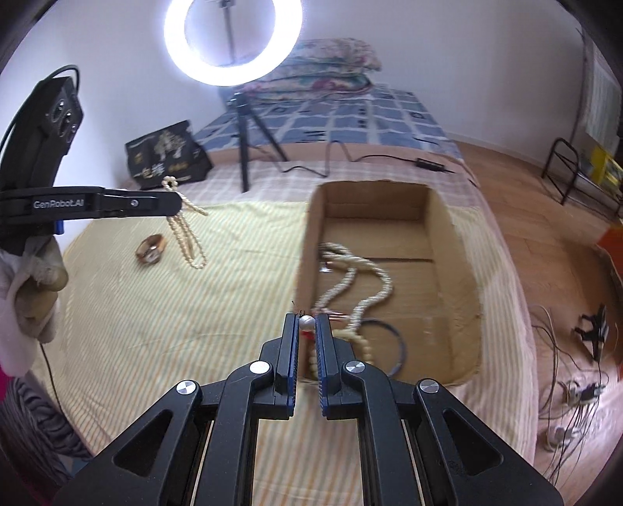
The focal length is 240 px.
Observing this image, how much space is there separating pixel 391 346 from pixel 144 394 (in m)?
0.295

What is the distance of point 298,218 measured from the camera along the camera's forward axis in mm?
370

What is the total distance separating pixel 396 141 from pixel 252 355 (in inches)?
24.62

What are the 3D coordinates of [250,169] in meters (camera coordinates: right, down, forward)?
(-0.125, -0.201, 0.502)

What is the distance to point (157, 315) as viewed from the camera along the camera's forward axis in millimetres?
279

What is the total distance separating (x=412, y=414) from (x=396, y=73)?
1660mm

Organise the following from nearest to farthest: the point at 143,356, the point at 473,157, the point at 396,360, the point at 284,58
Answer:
1. the point at 396,360
2. the point at 143,356
3. the point at 284,58
4. the point at 473,157

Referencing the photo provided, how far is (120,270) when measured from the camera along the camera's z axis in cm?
34.2

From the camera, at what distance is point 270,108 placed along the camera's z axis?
91.3cm

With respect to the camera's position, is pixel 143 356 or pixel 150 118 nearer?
pixel 143 356

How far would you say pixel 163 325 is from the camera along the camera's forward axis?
0.268m

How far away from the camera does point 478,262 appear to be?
0.274 m

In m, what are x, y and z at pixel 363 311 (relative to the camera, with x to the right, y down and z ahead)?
(0.061, 0.056, 0.248)

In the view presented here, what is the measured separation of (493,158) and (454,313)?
1.602 meters

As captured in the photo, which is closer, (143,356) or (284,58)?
(143,356)

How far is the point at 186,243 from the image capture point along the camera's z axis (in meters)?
0.182

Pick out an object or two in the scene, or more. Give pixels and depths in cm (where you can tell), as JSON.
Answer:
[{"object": "pearl earring", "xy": [307, 322], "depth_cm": 12.7}, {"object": "dark bangle", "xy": [393, 343]}, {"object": "open cardboard box", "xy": [460, 249], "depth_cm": 22.4}, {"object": "long pearl necklace", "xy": [351, 276]}, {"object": "watch", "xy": [152, 249], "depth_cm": 34.0}]

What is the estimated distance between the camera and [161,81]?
1.938 feet
